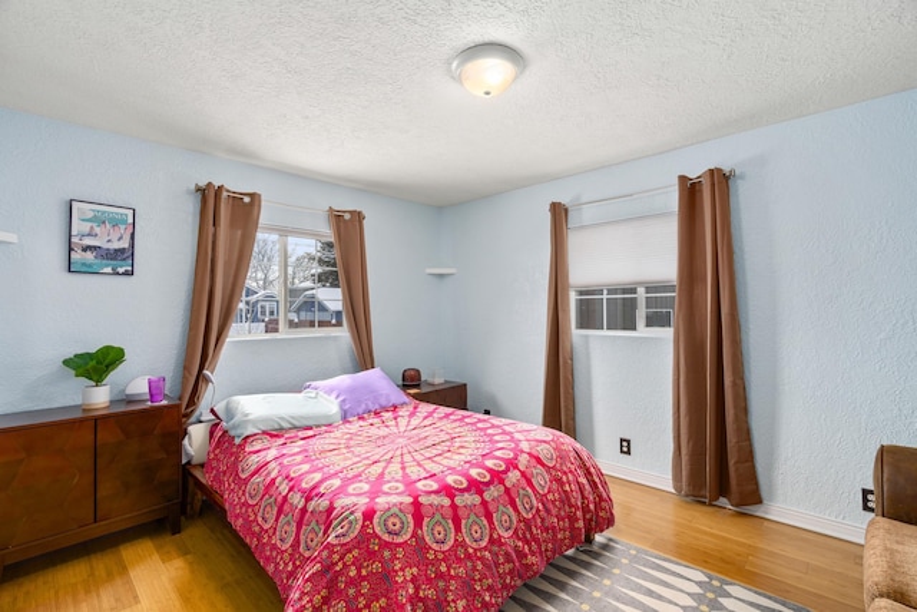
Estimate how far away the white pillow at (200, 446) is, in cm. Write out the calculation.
Edge pixels: (203, 422), (189, 465)
Actual span ~ 30.0 cm
Apparent span = sqrt((203 - 189)**2 + (465 - 422)**2) = 45 px
Focal length ~ 420 px
Depth = focal length * actual span / apparent span = 420 * 30.0 / 45 = 280.0 cm
